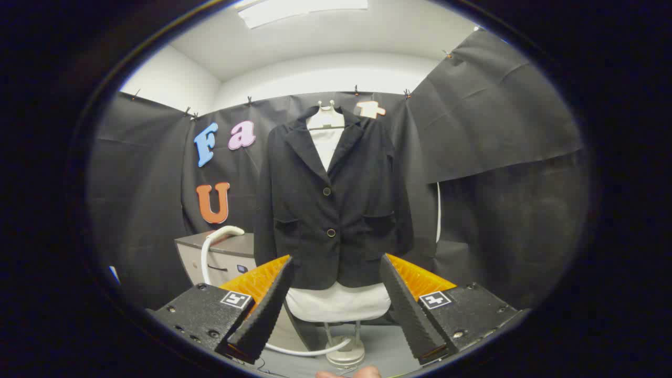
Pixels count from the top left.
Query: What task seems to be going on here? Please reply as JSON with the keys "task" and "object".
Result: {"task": "handling or tending a garment on a stand", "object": "dark jacket"}
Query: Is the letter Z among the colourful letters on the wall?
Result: No, the letter Z isn't among them.
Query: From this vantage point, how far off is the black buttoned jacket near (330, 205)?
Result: 45.0 cm
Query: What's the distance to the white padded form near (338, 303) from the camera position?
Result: 39.0 cm
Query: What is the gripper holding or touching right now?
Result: Nothing; its jaws are open.
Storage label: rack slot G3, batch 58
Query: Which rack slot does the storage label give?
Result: The label gives rack slot G3.
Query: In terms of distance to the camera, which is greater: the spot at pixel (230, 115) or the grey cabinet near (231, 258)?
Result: the spot at pixel (230, 115)
